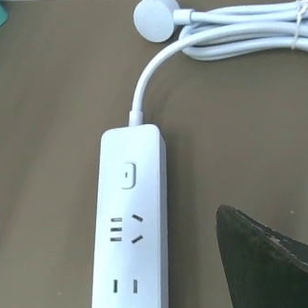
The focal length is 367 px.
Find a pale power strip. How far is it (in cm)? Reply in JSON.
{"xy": [130, 255], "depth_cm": 22.5}
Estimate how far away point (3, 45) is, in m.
0.40
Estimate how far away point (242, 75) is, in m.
0.27
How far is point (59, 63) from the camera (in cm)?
35.2
